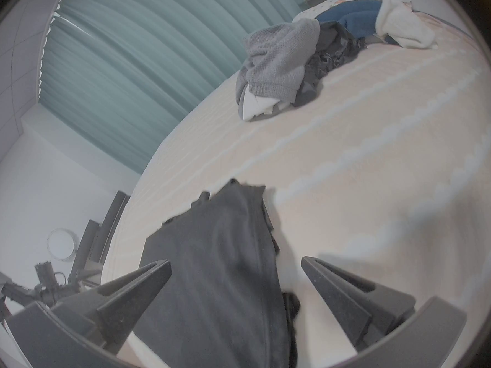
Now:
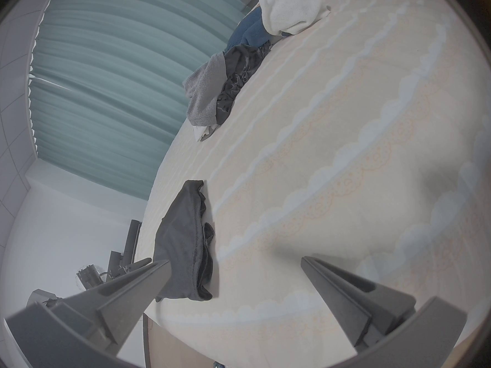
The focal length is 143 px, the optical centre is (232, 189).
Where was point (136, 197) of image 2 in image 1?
[129, 168]
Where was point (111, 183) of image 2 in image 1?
[107, 147]
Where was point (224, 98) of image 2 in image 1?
[312, 73]
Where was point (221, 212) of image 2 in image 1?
hidden
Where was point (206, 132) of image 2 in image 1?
[267, 111]
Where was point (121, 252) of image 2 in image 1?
[100, 223]
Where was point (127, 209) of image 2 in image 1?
[116, 179]
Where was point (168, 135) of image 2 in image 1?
[180, 110]
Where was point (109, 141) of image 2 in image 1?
[116, 101]
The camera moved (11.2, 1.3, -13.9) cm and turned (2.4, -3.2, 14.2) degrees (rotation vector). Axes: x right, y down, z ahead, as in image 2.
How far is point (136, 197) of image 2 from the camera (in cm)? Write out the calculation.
Match in image 1: (129, 168)
Lens distortion: too large to triangulate
Depth by eye ≈ 249.5 cm
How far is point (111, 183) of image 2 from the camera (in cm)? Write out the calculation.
Match in image 1: (107, 147)
Lens distortion: too large to triangulate
Depth by eye ≈ 210.2 cm
